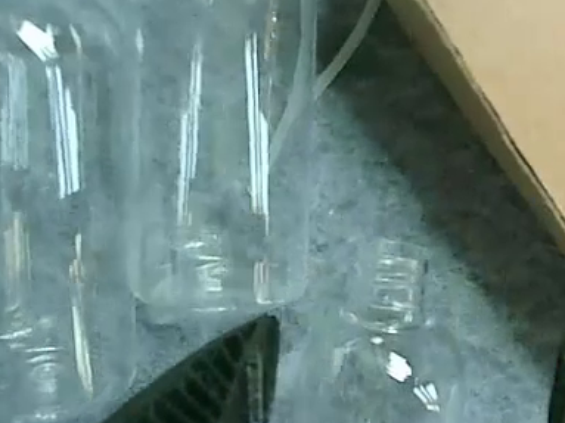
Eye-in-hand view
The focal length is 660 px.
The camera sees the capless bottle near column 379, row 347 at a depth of 7.2 in.
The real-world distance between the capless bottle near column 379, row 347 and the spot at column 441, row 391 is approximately 0.9 in.
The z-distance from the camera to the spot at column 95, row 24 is 6.7 in.
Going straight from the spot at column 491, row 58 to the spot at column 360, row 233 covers 2.2 in.
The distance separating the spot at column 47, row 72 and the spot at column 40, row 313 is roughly 2.5 in.
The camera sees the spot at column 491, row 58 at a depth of 6.6 in.
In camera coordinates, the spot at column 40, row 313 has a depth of 7.3 in.
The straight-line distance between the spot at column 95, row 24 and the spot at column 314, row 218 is 2.9 in.
